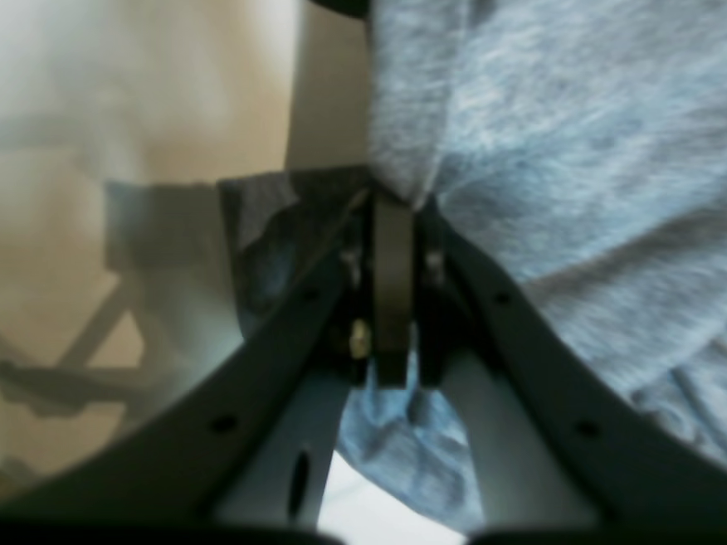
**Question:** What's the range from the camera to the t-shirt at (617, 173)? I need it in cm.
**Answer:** approx. 13.7 centimetres

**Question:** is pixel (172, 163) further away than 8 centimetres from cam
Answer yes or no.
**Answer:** yes

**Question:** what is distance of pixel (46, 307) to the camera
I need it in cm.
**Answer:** approx. 16.5 centimetres

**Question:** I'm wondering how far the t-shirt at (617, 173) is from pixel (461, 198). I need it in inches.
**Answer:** approx. 2.0 inches

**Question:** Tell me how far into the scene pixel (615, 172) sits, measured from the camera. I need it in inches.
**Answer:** approx. 5.4 inches

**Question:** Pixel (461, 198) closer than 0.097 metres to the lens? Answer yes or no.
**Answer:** no

